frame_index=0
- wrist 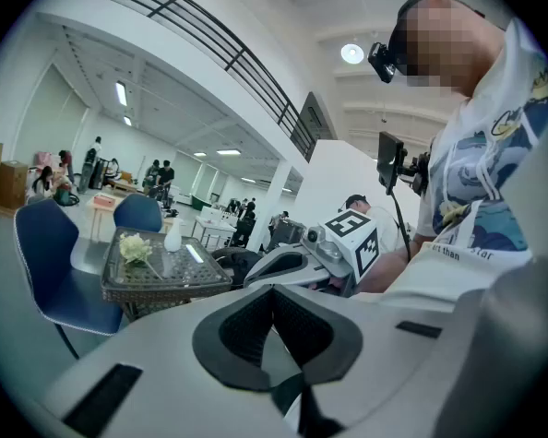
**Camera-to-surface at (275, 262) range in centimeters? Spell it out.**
twenty centimetres

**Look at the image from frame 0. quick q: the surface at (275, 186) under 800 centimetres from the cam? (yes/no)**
yes

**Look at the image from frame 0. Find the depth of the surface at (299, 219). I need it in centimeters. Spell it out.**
three hundred seventy-six centimetres

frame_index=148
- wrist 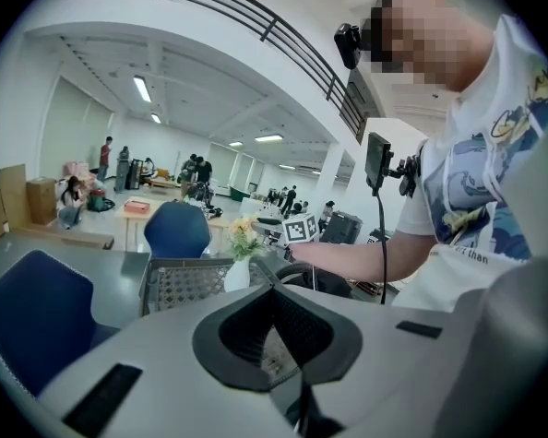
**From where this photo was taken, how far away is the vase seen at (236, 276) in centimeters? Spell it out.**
fifty centimetres

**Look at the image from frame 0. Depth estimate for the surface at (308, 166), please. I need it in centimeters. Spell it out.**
three hundred eighty-five centimetres

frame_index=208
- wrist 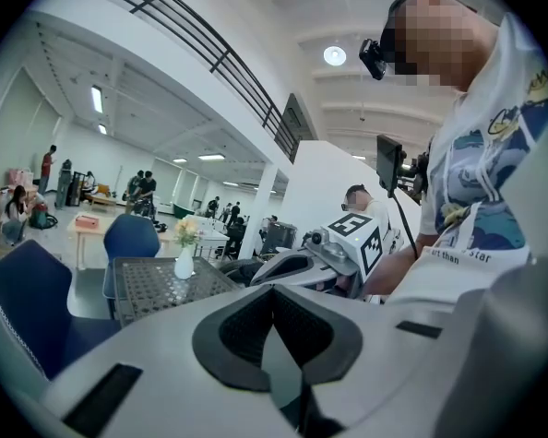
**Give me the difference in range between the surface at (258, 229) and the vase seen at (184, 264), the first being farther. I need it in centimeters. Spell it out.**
two hundred seventy-one centimetres

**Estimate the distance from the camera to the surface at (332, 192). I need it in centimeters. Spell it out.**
three hundred forty-eight centimetres

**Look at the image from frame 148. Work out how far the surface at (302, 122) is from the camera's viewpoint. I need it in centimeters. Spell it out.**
two hundred sixty centimetres

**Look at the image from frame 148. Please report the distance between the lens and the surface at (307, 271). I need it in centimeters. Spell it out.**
ninety-seven centimetres

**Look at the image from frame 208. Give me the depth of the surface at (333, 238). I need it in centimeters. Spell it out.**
twenty centimetres

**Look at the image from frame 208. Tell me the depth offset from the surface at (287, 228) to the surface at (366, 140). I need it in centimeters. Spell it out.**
two hundred thirty-four centimetres

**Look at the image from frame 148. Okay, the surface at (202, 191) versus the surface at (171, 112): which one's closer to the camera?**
the surface at (202, 191)

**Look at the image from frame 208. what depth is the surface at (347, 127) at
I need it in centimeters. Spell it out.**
five hundred twenty-four centimetres

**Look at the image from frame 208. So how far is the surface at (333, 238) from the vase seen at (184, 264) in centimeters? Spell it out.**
seventy-five centimetres

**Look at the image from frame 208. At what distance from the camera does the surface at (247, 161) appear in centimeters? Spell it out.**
four hundred twenty-one centimetres

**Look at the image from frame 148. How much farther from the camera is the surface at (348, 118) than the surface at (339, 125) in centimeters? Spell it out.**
forty-two centimetres

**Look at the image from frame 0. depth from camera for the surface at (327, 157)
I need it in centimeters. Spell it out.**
three hundred sixty centimetres

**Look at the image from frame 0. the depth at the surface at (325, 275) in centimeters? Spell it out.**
sixteen centimetres

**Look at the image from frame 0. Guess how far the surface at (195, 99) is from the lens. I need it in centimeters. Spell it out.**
one hundred ninety-five centimetres

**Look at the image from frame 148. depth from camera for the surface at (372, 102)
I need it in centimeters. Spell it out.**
three hundred eighty-five centimetres

